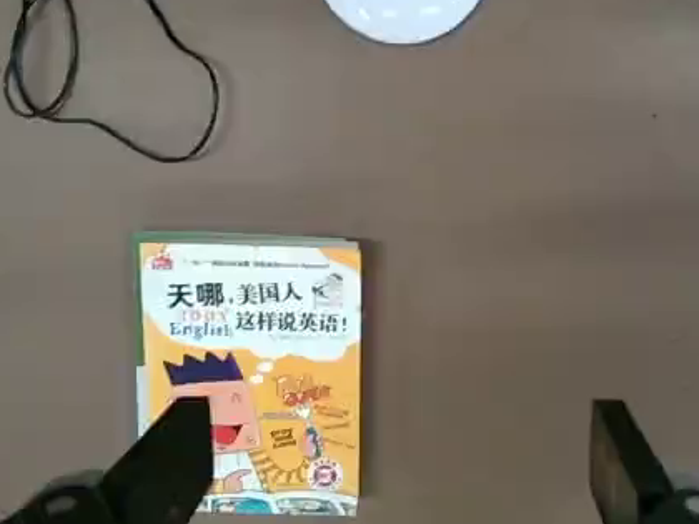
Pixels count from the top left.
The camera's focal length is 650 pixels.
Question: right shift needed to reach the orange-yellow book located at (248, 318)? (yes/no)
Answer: no

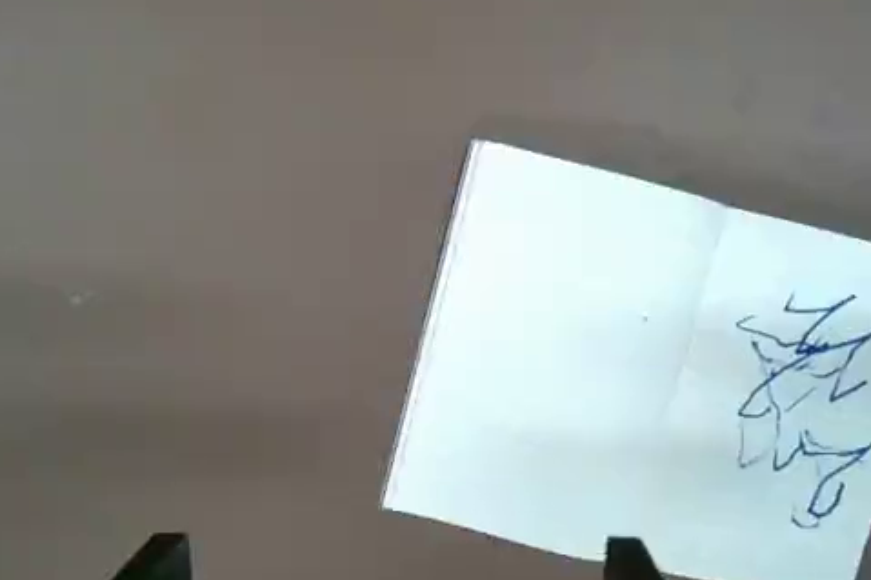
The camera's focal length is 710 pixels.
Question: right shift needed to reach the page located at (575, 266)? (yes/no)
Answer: yes

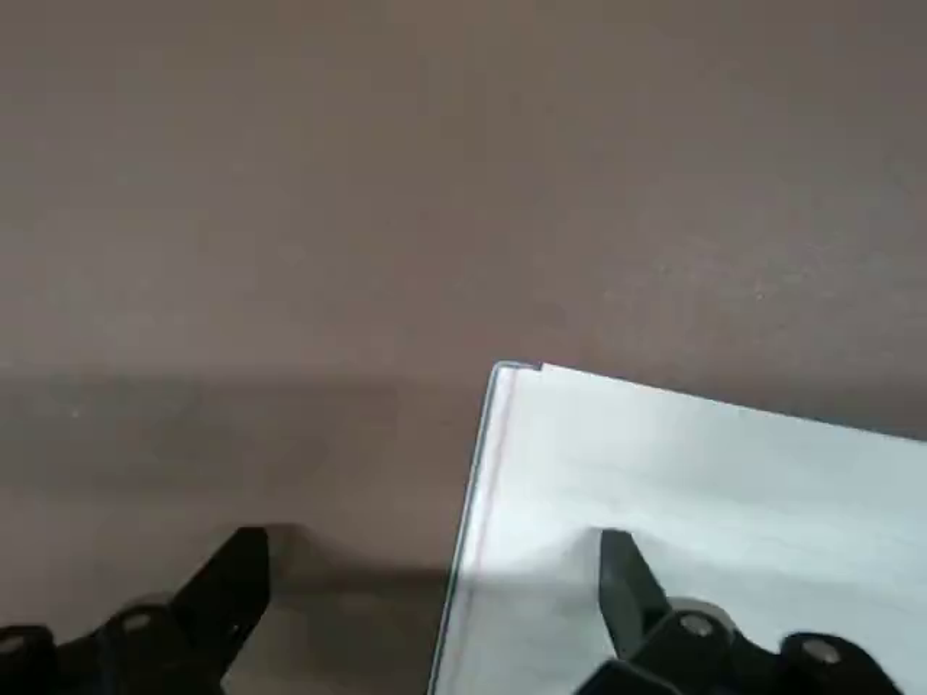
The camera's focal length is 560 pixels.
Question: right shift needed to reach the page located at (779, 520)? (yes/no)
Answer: yes

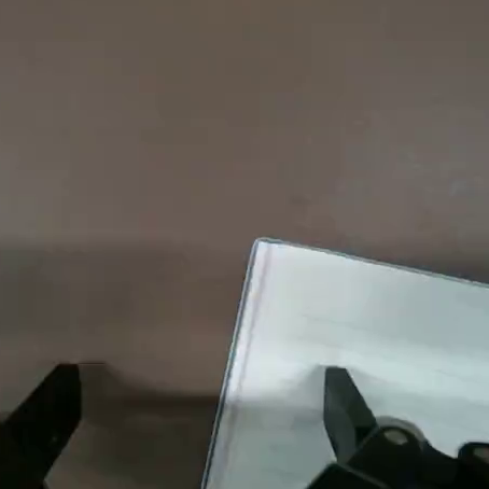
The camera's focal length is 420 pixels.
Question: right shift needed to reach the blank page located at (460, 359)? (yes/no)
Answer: yes

